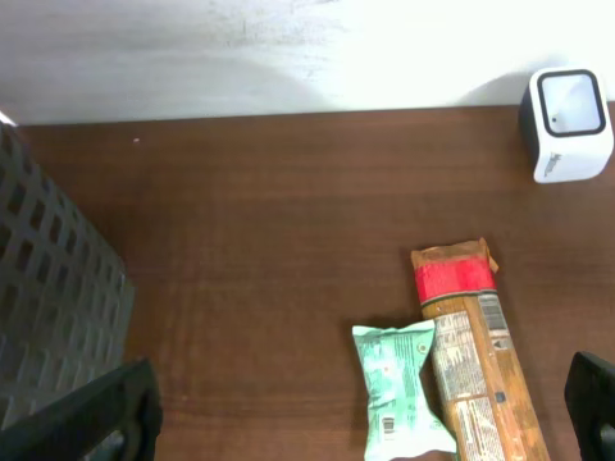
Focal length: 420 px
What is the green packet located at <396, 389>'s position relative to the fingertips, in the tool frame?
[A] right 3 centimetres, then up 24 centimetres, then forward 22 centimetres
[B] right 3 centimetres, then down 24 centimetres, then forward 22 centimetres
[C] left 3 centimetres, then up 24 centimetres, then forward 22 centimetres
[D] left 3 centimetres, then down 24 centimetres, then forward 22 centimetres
[B] right 3 centimetres, then down 24 centimetres, then forward 22 centimetres
